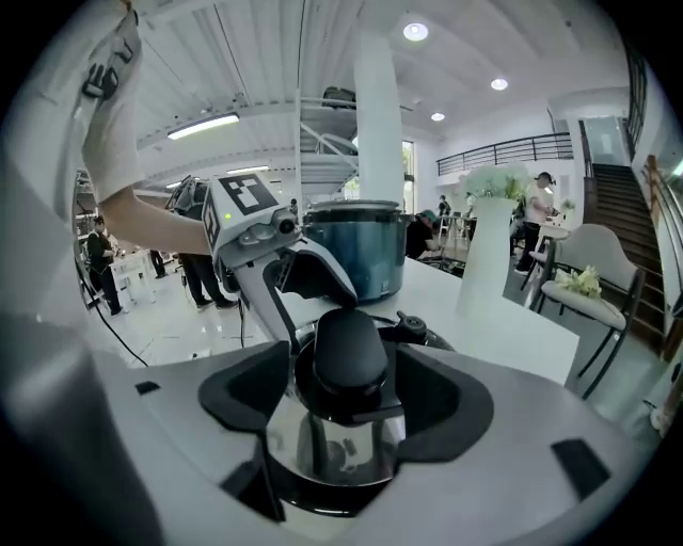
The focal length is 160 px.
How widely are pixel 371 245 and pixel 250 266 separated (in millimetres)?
203

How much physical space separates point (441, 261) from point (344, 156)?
1707 millimetres

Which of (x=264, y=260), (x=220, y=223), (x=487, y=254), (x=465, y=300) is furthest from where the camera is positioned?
(x=465, y=300)

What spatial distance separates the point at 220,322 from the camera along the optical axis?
1491 millimetres

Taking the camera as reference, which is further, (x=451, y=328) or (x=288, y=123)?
(x=288, y=123)

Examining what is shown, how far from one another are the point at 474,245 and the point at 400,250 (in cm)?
15.5

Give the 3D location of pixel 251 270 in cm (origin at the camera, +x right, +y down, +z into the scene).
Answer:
(-8.4, 0.4, 14.2)

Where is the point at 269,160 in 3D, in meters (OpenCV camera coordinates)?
(-2.025, -3.037, 3.913)

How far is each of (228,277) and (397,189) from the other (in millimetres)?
1108

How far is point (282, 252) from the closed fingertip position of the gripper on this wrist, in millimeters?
122

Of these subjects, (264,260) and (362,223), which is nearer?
(264,260)

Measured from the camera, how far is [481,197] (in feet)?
0.74

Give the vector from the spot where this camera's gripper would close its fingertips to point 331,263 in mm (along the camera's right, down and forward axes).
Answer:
(-4, -56, 96)

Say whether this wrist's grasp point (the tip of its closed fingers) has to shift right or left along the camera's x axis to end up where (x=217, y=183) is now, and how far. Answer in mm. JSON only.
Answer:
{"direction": "left", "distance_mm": 114}

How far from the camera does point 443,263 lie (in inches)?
74.24

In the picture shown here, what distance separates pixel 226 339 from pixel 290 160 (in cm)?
485.6

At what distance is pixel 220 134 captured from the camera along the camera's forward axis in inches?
90.14

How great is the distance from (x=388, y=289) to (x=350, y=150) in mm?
1376

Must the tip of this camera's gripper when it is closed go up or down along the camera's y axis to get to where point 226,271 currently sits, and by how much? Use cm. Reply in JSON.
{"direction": "up", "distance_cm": 4.8}

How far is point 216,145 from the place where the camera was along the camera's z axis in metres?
2.64

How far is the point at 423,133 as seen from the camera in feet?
16.95

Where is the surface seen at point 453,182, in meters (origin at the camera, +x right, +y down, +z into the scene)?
(4.695, -3.492, 5.480)

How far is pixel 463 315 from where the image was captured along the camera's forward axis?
0.944ft

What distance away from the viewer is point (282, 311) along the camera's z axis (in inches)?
5.28

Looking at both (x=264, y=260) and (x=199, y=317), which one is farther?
(x=199, y=317)

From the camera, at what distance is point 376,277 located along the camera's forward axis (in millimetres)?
303

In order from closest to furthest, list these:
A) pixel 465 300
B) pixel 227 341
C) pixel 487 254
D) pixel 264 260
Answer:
pixel 264 260, pixel 487 254, pixel 465 300, pixel 227 341
